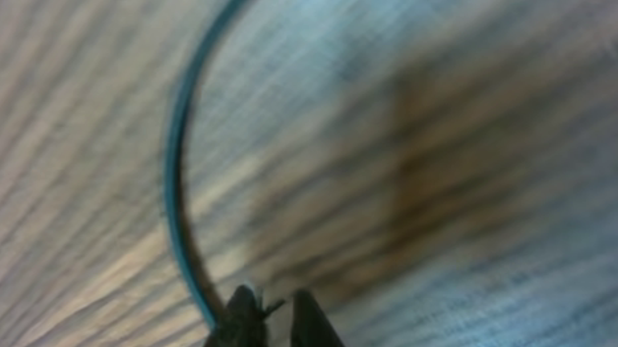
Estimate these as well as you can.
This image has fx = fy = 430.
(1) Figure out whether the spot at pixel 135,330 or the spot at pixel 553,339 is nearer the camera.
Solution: The spot at pixel 553,339
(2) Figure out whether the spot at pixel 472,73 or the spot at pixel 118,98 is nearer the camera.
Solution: The spot at pixel 472,73
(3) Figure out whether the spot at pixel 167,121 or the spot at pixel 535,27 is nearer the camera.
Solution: The spot at pixel 535,27
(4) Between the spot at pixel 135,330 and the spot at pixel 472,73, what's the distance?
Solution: 119 mm
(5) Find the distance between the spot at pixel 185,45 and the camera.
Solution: 107 mm
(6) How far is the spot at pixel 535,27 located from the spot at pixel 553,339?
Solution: 70 mm
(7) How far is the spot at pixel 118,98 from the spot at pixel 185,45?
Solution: 25 mm
